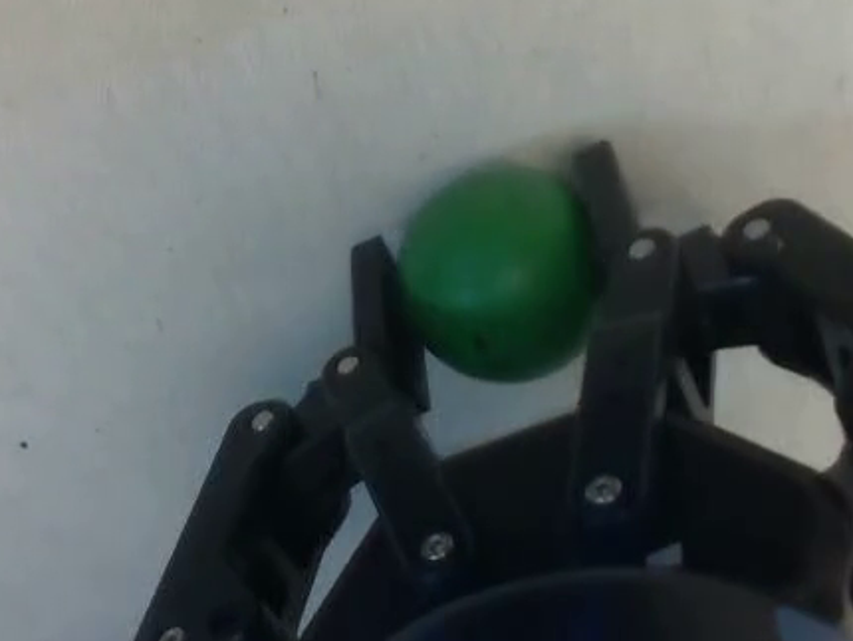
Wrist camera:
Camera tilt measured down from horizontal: 54°
